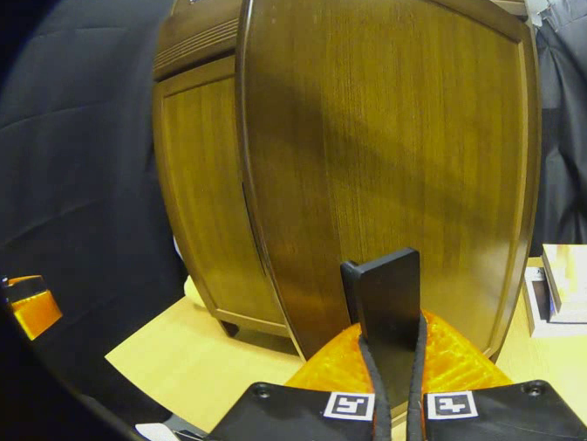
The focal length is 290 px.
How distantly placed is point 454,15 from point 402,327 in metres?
0.237

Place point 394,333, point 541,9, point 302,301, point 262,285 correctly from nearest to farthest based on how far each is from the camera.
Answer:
point 394,333 → point 302,301 → point 262,285 → point 541,9

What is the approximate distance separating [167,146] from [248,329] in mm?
488

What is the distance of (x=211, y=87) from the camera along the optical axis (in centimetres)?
35.8

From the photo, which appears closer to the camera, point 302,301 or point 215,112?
point 302,301

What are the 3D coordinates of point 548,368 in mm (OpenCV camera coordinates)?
(407, 336, 277)

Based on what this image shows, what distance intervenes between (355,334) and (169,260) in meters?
1.275

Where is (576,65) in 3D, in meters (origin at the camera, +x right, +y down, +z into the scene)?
(1.118, -0.768, 0.528)

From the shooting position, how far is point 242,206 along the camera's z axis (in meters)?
0.406

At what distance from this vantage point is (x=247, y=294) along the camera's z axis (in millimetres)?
494

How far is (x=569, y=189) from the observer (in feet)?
2.394

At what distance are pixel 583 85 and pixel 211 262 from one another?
146.7 centimetres

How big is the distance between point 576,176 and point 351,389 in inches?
50.96

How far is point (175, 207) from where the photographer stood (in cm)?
49.0

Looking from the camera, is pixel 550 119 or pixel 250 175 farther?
pixel 550 119

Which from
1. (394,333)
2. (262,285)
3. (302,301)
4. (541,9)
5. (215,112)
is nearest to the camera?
(394,333)

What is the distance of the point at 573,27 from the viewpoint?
439 millimetres

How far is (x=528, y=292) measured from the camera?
460 mm

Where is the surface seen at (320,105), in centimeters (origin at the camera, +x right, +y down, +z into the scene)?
(1.0, -6.6, 13.1)

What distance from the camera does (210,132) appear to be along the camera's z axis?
38.5 centimetres

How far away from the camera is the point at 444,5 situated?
12.0cm

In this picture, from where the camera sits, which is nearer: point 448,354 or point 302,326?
point 448,354
